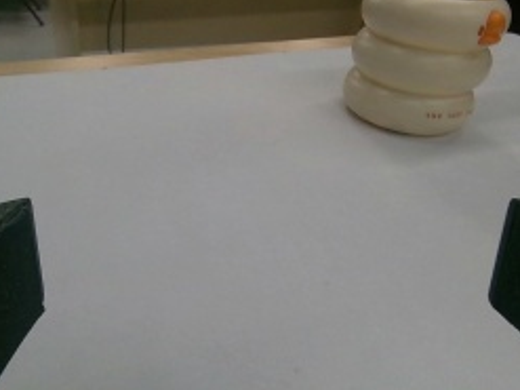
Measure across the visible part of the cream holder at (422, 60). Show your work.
Actual span ≈ 9.5 cm
Edge pixels: (355, 41), (486, 72)
Span in pixels = √((486 - 355)² + (72 - 41)²) = 135 px
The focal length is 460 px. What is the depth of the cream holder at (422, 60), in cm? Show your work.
Distance = focal length · actual span / span in pixels = 460 · 9.5 / 135 = 32.4 cm
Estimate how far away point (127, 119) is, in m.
0.343
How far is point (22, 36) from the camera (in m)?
2.746
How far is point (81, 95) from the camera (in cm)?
37.2
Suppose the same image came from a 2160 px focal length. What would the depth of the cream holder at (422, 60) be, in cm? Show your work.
Distance = focal length · actual span / span in pixels = 2160 · 9.5 / 135 = 152.0 cm
